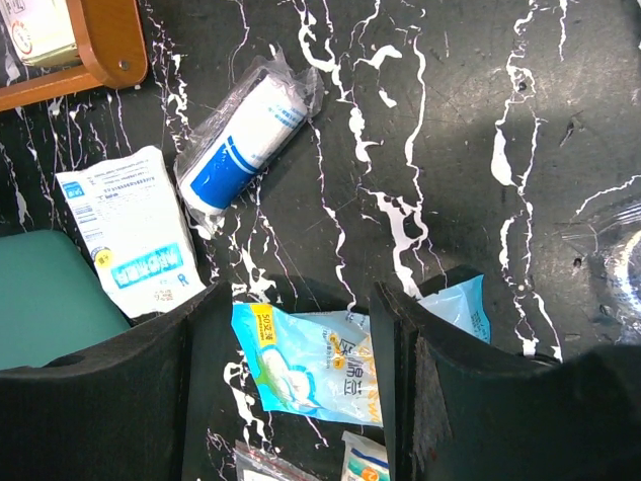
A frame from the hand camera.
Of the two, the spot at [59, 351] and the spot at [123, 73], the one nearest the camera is the spot at [123, 73].
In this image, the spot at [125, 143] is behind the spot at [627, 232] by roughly one hundred eight millimetres.
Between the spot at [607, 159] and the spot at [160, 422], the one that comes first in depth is the spot at [160, 422].
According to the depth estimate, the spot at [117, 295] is two hundred eighty-nine millimetres from the camera.
